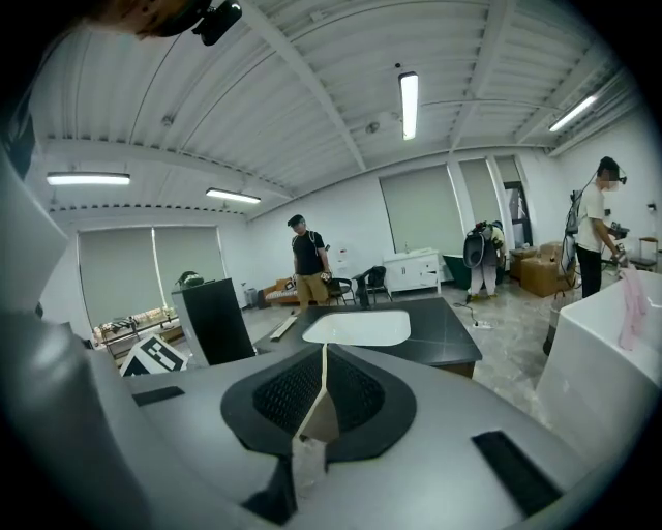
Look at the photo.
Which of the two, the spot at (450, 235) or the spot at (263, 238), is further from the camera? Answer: the spot at (263, 238)
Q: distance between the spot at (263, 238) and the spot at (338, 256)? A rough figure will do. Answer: ~244 centimetres
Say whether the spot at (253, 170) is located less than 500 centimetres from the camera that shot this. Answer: yes
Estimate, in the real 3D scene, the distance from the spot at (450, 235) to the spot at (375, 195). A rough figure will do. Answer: ~181 centimetres
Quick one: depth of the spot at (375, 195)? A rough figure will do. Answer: ~314 centimetres
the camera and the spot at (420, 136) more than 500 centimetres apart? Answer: no
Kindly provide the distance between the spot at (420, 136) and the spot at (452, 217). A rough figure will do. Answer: ~174 centimetres
